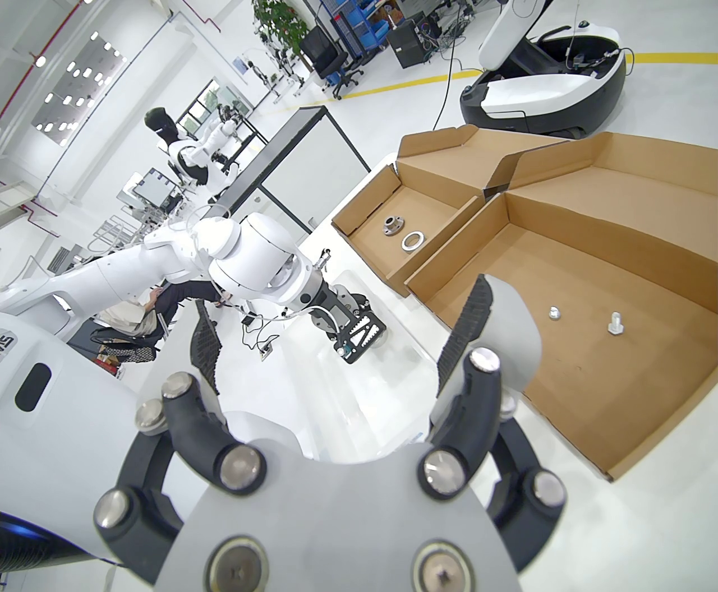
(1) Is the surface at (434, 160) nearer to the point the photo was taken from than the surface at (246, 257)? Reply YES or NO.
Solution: NO
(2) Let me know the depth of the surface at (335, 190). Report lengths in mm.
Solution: 1049 millimetres
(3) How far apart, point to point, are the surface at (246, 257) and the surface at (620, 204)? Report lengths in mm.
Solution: 479 millimetres
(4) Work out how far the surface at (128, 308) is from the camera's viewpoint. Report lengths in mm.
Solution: 2248 millimetres
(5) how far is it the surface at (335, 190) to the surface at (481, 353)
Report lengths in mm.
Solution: 1055 millimetres
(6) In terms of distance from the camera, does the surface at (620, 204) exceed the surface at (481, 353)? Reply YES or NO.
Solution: YES
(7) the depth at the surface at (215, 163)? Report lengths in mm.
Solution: 1897 millimetres
